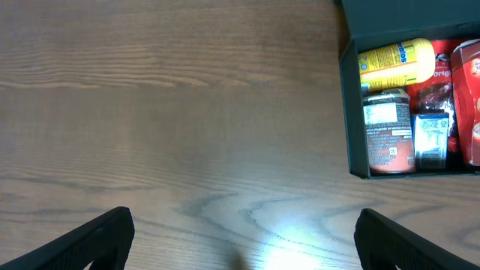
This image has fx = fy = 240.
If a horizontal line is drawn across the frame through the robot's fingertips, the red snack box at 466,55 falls above it.
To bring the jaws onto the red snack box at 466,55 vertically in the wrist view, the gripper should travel 30 mm up.
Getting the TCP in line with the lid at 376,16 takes 176 mm to the right and 73 mm up.
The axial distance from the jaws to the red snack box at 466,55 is 227 mm.
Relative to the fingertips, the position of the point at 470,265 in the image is lower.
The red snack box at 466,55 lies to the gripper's right.
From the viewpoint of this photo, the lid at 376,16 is 314 mm away.
